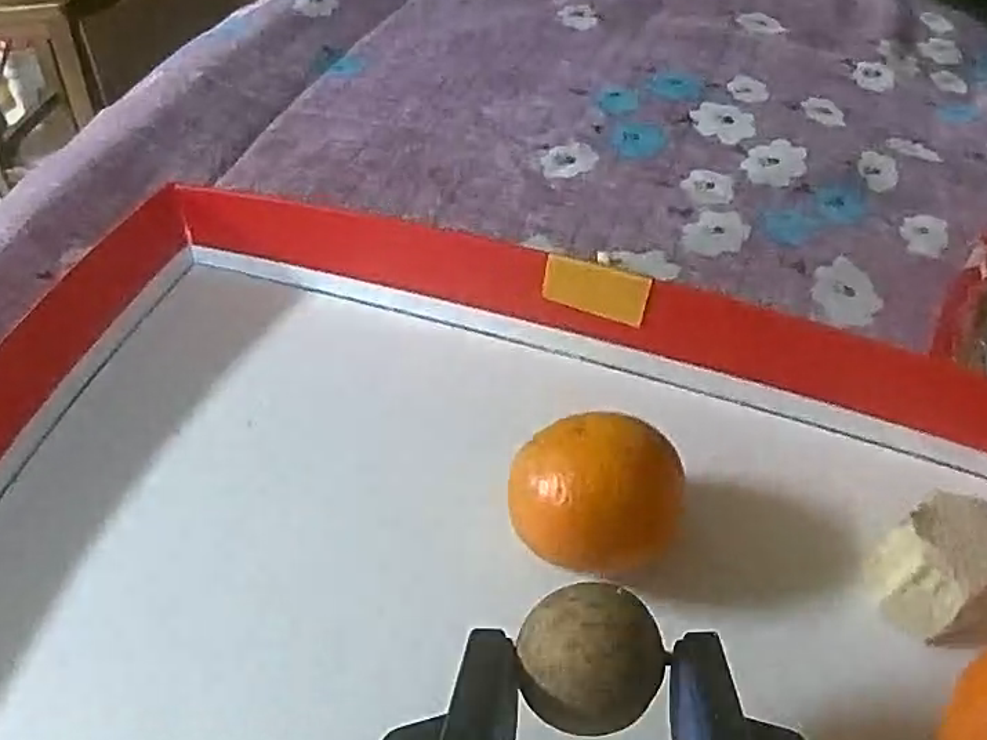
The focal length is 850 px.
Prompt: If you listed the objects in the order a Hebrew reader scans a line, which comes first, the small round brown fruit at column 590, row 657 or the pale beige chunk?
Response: the pale beige chunk

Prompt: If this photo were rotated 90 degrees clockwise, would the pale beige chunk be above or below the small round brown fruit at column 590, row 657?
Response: below

